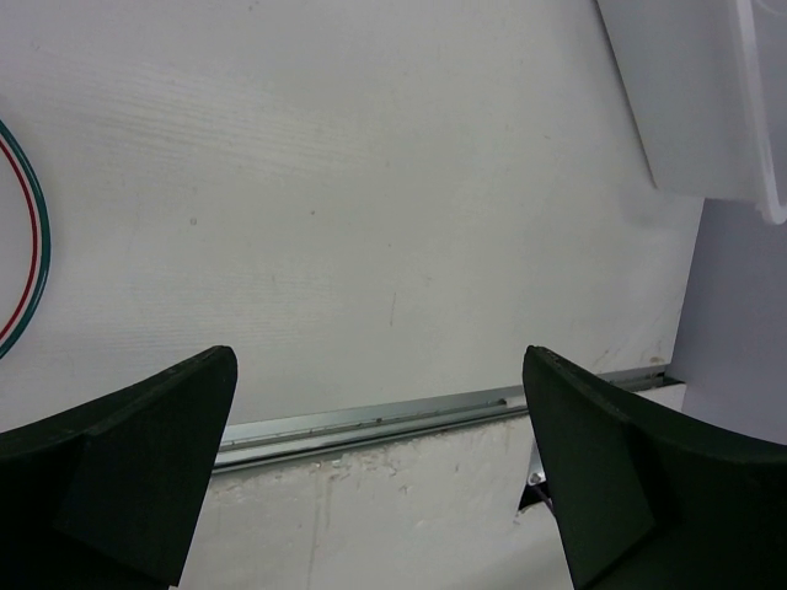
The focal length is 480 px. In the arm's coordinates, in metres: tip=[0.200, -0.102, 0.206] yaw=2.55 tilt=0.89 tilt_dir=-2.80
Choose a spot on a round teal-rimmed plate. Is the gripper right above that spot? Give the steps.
Round teal-rimmed plate: at (26, 245)
Where the gripper would land: (199, 273)
Offset right in the image ≈ -0.089 m
Offset up in the image ≈ 0.025 m
Image right, in the arm's axes = (cos(yaw), sin(yaw)) = (cos(2.55), sin(2.55)) = (-0.830, 0.558)
Image up, in the arm's axes = (-sin(yaw), cos(yaw)) = (-0.558, -0.830)
Move = offset right × image right + offset up × image up = -0.089 × (-0.830, 0.558) + 0.025 × (-0.558, -0.830) = (0.060, -0.070) m
Goal = tip + move = (0.200, -0.102) + (0.060, -0.070) = (0.260, -0.172) m
Length of the move = √(0.060² + (-0.070)²) = 0.092 m
Lined up (within 0.02 m)? 0.092 ≥ 0.02, so no
